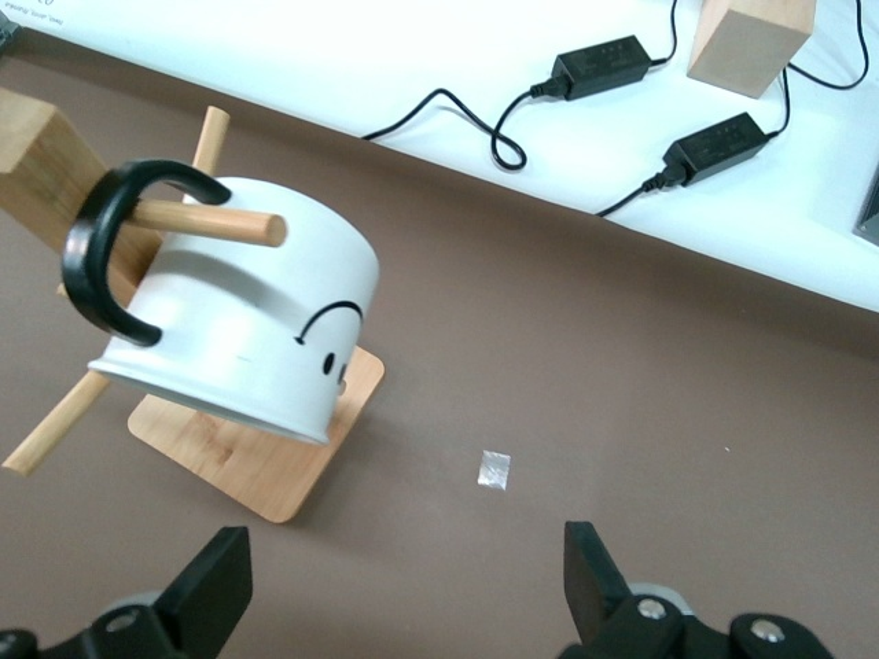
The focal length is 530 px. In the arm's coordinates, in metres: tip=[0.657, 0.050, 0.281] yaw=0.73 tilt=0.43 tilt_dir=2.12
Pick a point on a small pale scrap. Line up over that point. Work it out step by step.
Small pale scrap: pixel (496, 463)
Where the gripper would land: (404, 526)
Error right in the picture ≈ 0.078 m
Error up in the picture ≈ 0.050 m
Picture right, in the arm's axes = (cos(yaw), sin(yaw)) = (cos(0.73), sin(0.73)) = (0.745, 0.667)
Picture up, in the arm's axes = (-sin(yaw), cos(yaw)) = (-0.667, 0.745)
Move = error right · picture right + error up · picture up = 0.078 · (0.745, 0.667) + 0.050 · (-0.667, 0.745) = (0.025, 0.089) m
Target = tip + move = (0.657, 0.050) + (0.025, 0.089) = (0.682, 0.139) m
Distance to move = √(0.025² + 0.089²) = 0.092 m
Already lined up (within 0.02 m)? 0.092 ≥ 0.02, so no
